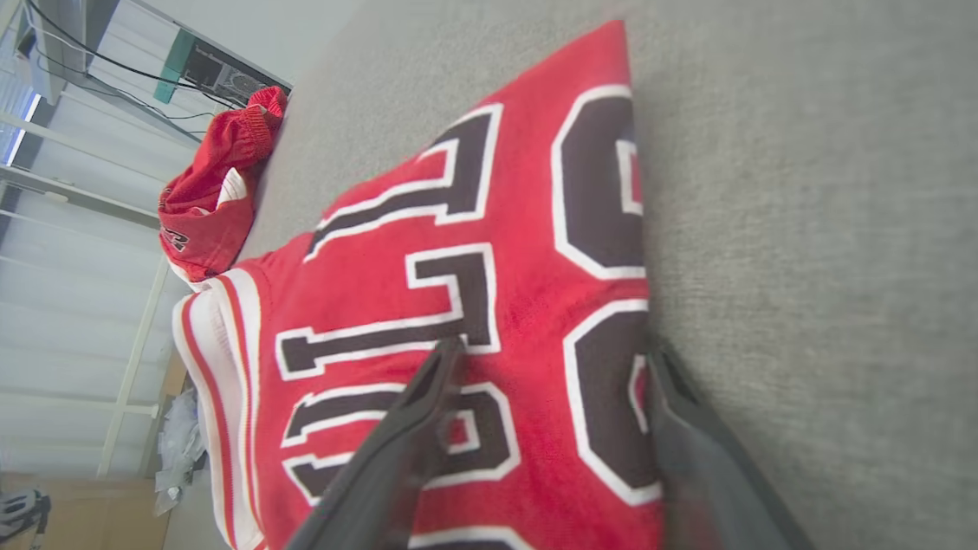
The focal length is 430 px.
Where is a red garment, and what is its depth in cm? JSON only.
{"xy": [204, 208], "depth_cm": 37.5}
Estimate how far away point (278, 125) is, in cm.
43.9
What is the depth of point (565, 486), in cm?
8.2
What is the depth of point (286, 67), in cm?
97.3
